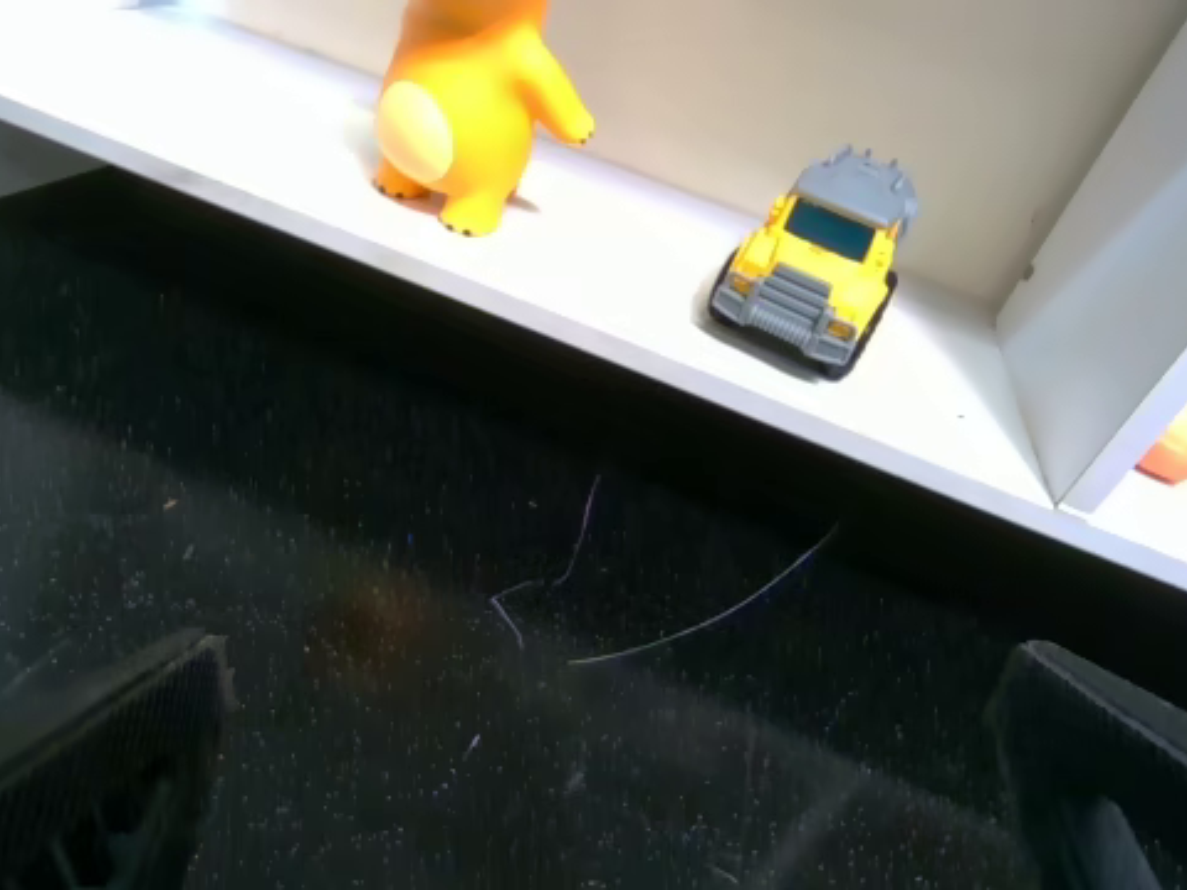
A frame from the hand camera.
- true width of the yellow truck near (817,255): 54 millimetres
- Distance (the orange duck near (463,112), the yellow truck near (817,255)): 144 millimetres
